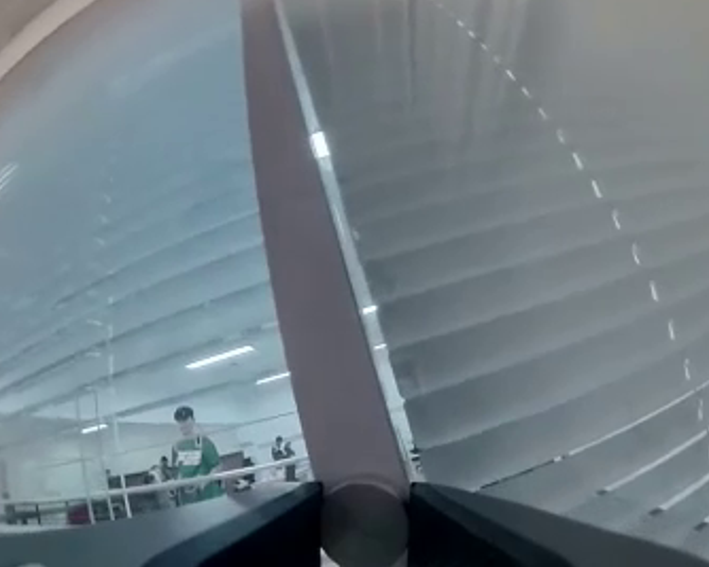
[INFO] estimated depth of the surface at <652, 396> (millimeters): 117
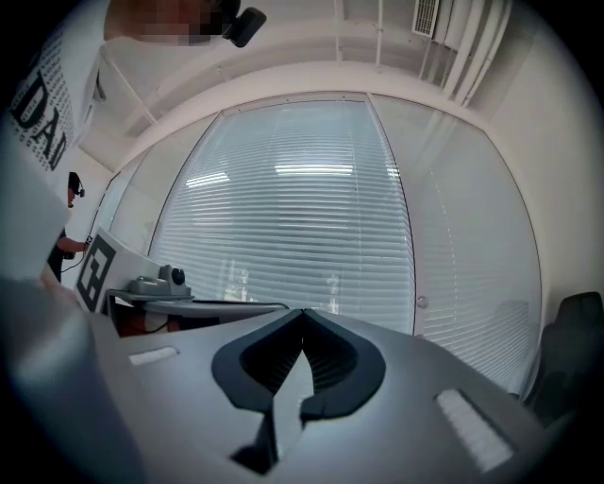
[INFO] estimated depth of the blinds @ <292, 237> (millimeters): 441
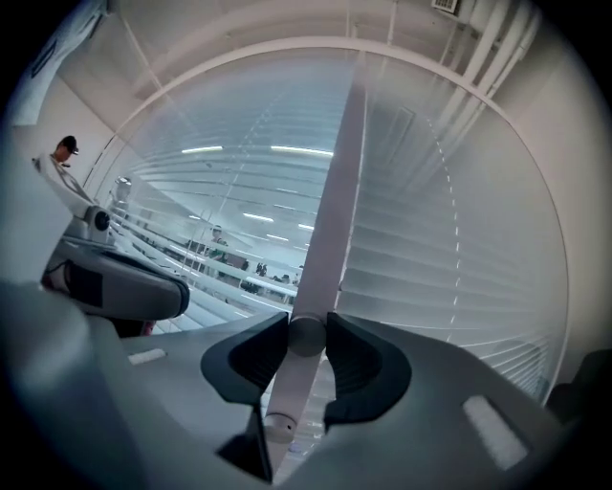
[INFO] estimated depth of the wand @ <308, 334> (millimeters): 96
